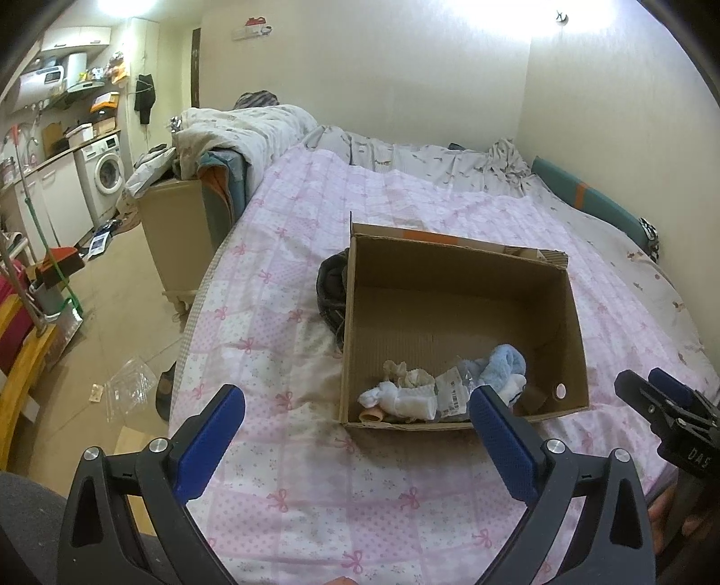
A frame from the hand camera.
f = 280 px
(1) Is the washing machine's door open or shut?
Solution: The washing machine's door is shut.
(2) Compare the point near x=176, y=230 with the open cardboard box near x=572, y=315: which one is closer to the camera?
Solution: open cardboard box
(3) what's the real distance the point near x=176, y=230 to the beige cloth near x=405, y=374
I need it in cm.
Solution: 82.2
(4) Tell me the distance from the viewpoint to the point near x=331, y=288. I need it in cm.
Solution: 39.1
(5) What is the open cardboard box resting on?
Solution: the bed
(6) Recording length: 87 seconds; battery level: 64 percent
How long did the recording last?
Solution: 87 seconds
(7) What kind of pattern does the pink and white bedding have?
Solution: It has a printed pattern with little pink bows.
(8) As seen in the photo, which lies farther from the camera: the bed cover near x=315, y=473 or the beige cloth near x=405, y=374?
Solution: beige cloth
